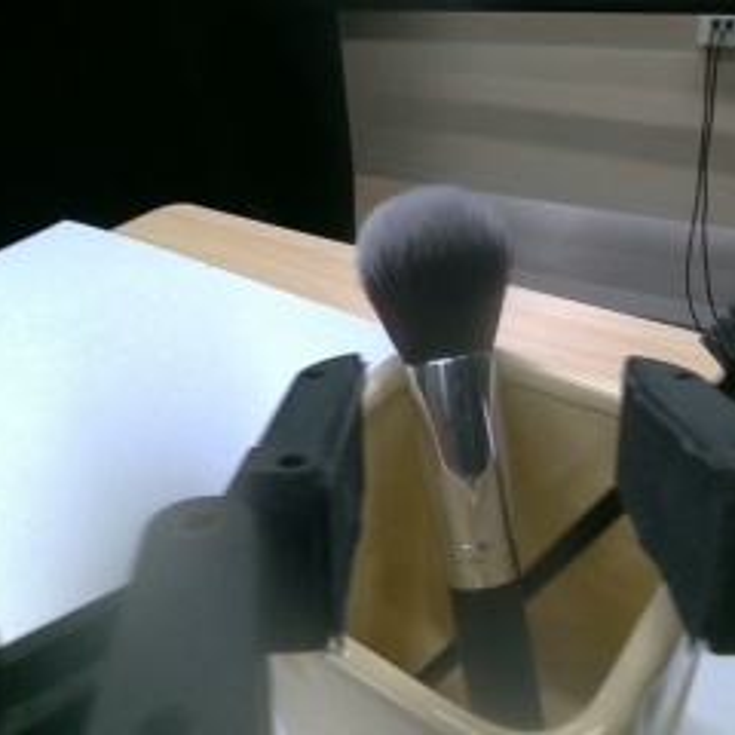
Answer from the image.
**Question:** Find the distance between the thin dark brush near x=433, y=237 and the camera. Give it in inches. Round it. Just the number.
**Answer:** 6

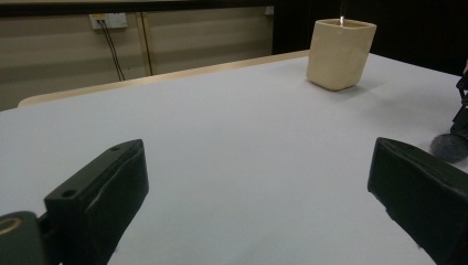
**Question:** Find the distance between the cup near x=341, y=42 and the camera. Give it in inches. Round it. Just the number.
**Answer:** 15

